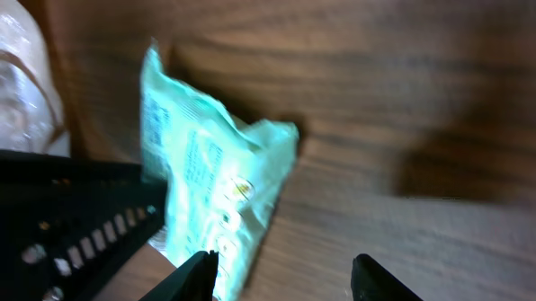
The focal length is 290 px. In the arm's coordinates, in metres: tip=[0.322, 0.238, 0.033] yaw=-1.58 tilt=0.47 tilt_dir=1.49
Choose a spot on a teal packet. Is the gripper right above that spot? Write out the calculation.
Teal packet: at (222, 158)
Where the gripper would land: (326, 209)
Offset right in the image ≈ -0.037 m
Offset up in the image ≈ 0.025 m
Image right, in the arm's axes = (cos(yaw), sin(yaw)) = (cos(-1.58), sin(-1.58)) = (-0.009, -1.000)
Image up, in the arm's axes = (-sin(yaw), cos(yaw)) = (1.000, -0.009)
Move = offset right × image right + offset up × image up = -0.037 × (-0.009, -1.000) + 0.025 × (1.000, -0.009) = (0.025, 0.037) m
Target = tip + move = (0.322, 0.238) + (0.025, 0.037) = (0.347, 0.275) m
Distance to move = √(0.025² + 0.037²) = 0.045 m
Lined up (within 0.02 m)? 0.045 ≥ 0.02, so no
